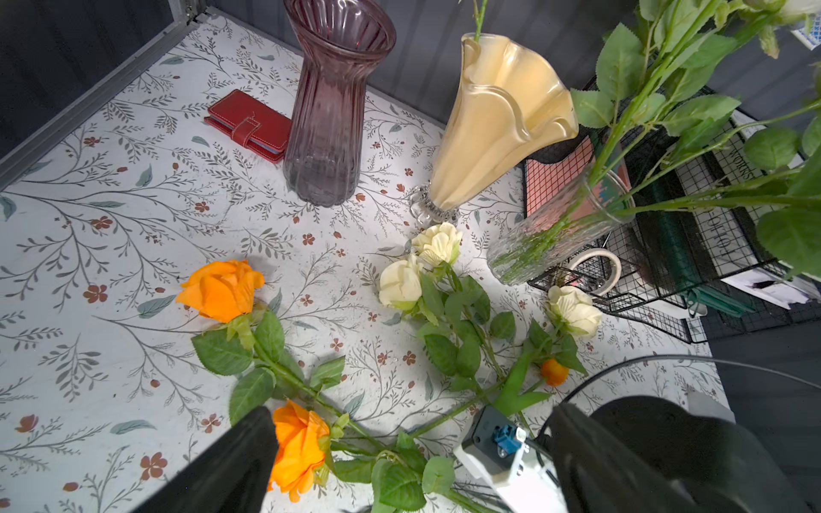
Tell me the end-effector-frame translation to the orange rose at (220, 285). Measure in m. 0.181 to the left, 0.060 down, 0.172 forward
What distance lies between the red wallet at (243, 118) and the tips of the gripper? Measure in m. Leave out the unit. 0.441
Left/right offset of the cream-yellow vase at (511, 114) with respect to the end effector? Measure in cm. 9.5 to the right
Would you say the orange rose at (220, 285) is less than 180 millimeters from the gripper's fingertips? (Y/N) N
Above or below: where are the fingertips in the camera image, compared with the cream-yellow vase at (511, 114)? below
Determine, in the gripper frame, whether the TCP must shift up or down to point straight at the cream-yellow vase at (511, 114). up
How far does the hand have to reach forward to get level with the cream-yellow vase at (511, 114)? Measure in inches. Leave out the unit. 9.2
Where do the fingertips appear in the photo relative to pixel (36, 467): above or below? above
